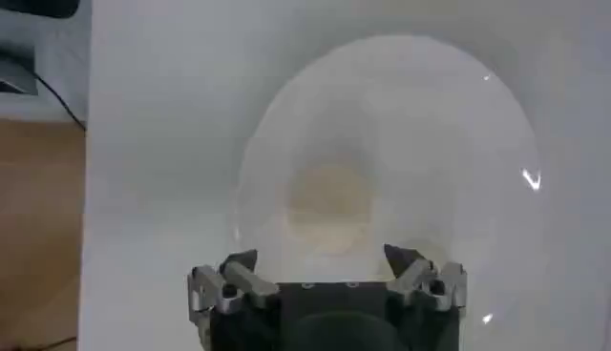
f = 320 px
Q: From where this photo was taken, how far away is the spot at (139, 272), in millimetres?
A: 274
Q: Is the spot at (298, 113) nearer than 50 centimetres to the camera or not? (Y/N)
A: Y
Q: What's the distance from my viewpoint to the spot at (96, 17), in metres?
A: 0.253
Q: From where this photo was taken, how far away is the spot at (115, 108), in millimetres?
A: 260
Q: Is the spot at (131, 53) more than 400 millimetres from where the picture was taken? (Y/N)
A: N
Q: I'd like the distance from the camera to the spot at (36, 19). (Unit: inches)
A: 26.3
